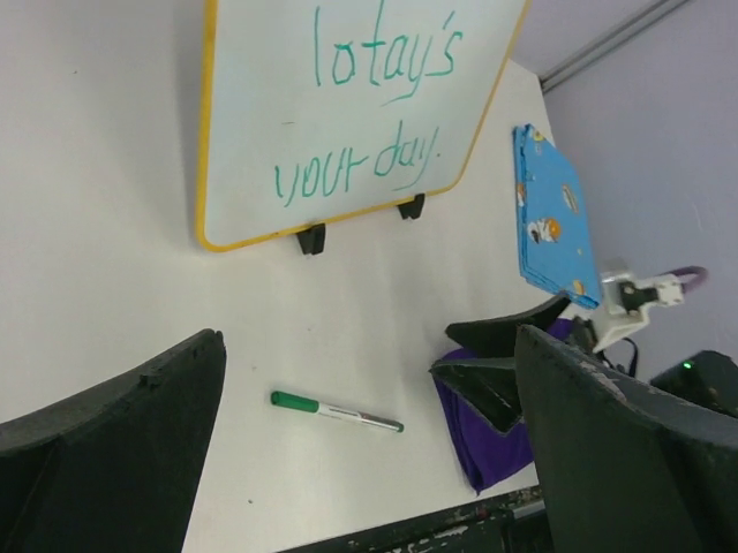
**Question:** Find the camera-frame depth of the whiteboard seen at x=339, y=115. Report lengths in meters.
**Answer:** Around 0.409 m.

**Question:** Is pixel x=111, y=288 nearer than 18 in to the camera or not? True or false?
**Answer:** True.

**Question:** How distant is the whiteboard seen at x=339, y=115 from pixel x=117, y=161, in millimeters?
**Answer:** Around 182 mm.

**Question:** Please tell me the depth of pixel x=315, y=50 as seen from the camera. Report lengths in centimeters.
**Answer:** Around 35.4 cm.

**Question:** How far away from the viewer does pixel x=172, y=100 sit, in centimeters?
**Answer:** Around 44.5 cm.

